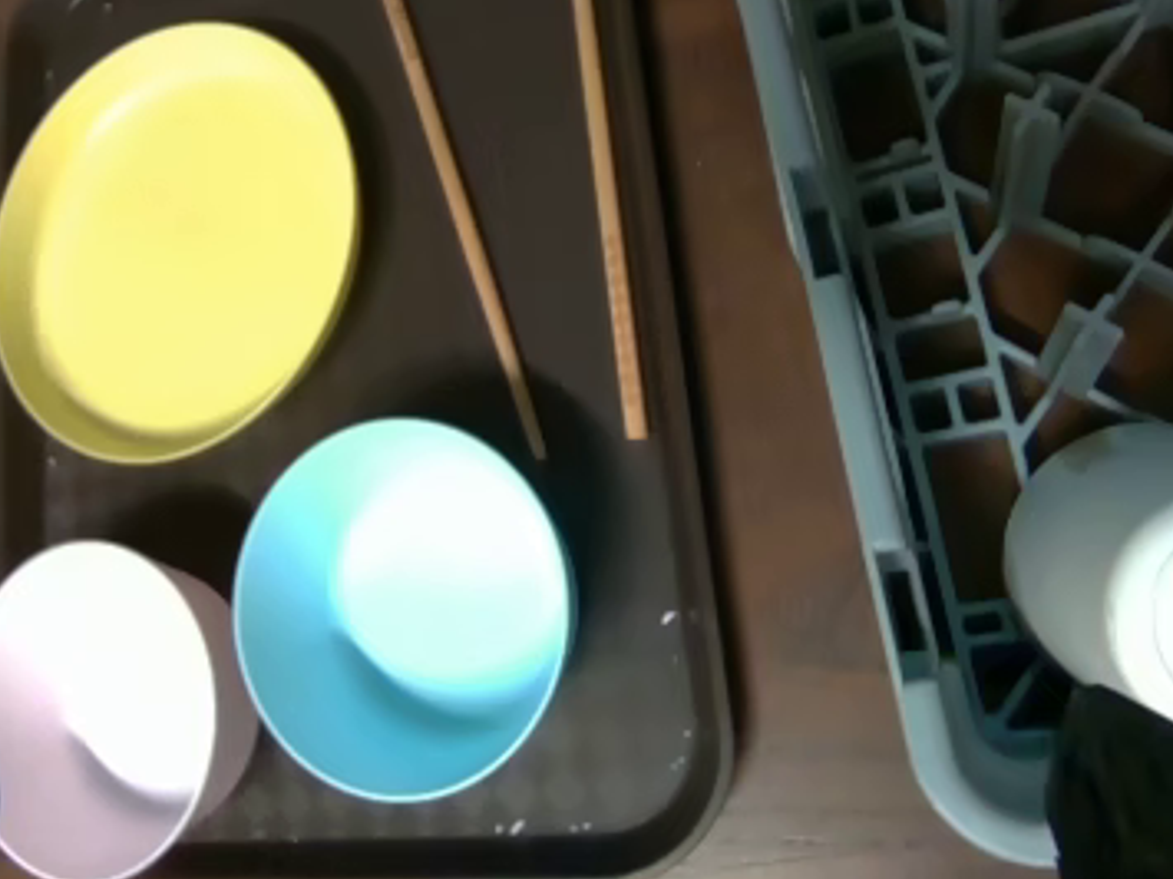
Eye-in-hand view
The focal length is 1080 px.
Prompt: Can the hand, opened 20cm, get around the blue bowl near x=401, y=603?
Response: Yes

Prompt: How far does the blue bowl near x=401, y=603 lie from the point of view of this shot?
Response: About 38.3cm

